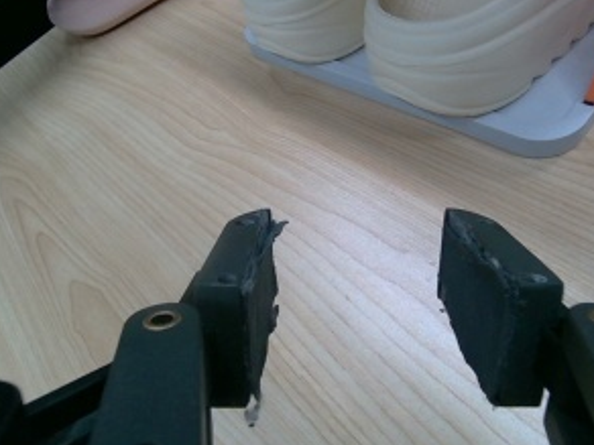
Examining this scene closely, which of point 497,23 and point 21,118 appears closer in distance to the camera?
point 497,23

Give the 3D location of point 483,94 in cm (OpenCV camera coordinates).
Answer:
(8.7, -6.0, 20.1)

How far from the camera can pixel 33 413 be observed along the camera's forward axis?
0.209 ft

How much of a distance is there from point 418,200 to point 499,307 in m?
0.144

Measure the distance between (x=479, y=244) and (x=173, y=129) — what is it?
26.7 centimetres

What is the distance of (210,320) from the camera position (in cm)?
7.5

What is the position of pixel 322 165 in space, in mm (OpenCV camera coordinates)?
(15, -32, 249)

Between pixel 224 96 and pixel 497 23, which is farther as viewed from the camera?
pixel 224 96

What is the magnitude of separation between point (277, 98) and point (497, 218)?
16.3 cm

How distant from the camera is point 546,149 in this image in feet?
0.651

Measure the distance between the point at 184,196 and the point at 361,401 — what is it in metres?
0.162

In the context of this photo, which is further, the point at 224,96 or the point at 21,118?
the point at 21,118

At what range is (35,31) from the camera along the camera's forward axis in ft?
1.668

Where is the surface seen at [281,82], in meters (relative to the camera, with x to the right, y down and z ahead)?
(-0.010, -0.095, 0.300)

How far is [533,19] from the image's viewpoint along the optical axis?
18.4 centimetres

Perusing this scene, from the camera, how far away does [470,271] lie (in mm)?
88

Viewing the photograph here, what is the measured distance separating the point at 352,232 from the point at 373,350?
0.060 m

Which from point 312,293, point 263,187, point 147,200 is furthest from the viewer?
point 147,200

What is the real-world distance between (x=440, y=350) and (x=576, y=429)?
11.4cm

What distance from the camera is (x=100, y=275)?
26.2 centimetres

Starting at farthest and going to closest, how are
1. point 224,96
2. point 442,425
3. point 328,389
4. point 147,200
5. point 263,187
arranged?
point 224,96 > point 147,200 > point 263,187 > point 328,389 > point 442,425

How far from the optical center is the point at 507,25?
18.1 centimetres

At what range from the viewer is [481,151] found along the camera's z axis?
218 millimetres
